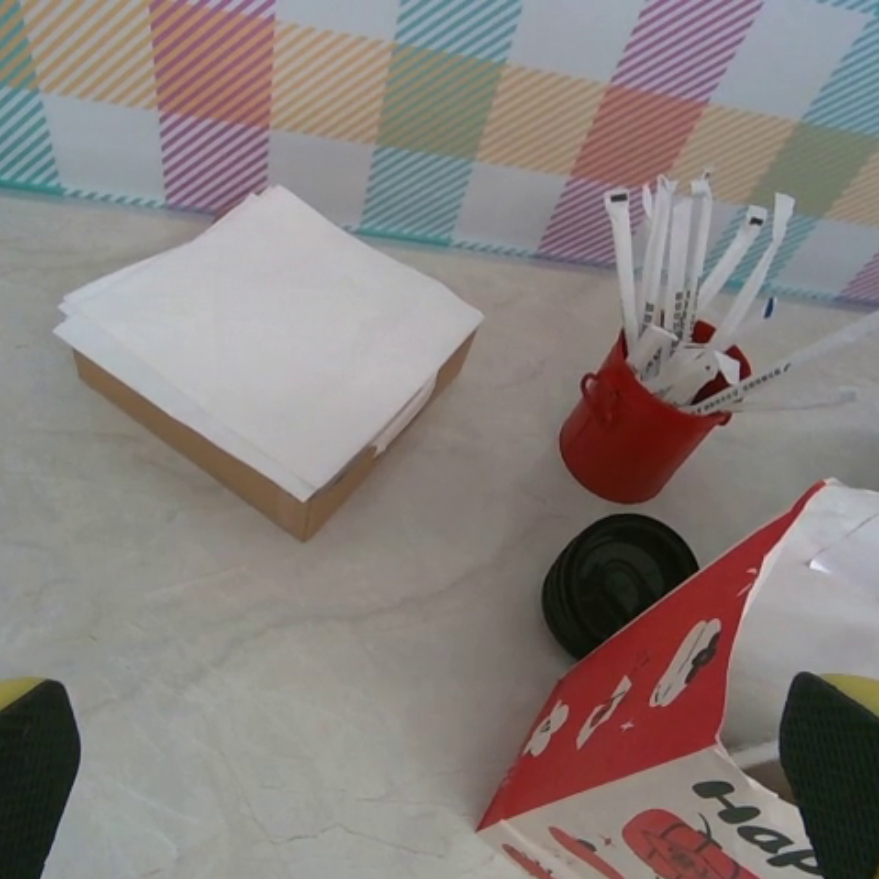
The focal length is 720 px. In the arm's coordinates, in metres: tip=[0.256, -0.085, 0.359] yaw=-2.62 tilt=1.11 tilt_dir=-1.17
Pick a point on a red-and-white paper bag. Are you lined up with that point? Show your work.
Red-and-white paper bag: pixel (709, 705)
Spot straight below the gripper: below the picture
Gap right in the picture ≈ 0.106 m
Gap up in the picture ≈ 0.034 m
Picture right, in the arm's axes = (cos(yaw), sin(yaw)) = (cos(-2.62), sin(-2.62)) = (-0.867, -0.498)
Picture up, in the arm's axes = (-sin(yaw), cos(yaw)) = (0.498, -0.867)
Move = gap right * picture right + gap up * picture up = 0.106 * (-0.867, -0.498) + 0.034 * (0.498, -0.867) = (-0.075, -0.082) m
New position = tip + move = (0.256, -0.085) + (-0.075, -0.082) = (0.181, -0.167) m
Length of the move = sqrt((-0.075)^2 + (-0.082)^2) = 0.111 m
Lined up (within 0.02 m)? 0.111 >= 0.02, so no
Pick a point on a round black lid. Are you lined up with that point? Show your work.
Round black lid: pixel (617, 578)
Spot straight below the gripper: below the picture
Gap right in the picture ≈ 0.195 m
Gap up in the picture ≈ 0.175 m
Picture right, in the arm's axes = (cos(yaw), sin(yaw)) = (cos(-2.62), sin(-2.62)) = (-0.867, -0.498)
Picture up, in the arm's axes = (-sin(yaw), cos(yaw)) = (0.498, -0.867)
Move = gap right * picture right + gap up * picture up = 0.195 * (-0.867, -0.498) + 0.175 * (0.498, -0.867) = (-0.082, -0.249) m
New position = tip + move = (0.256, -0.085) + (-0.082, -0.249) = (0.174, -0.334) m
Length of the move = sqrt((-0.082)^2 + (-0.249)^2) = 0.262 m
Lined up (within 0.02 m)? 0.262 >= 0.02, so no
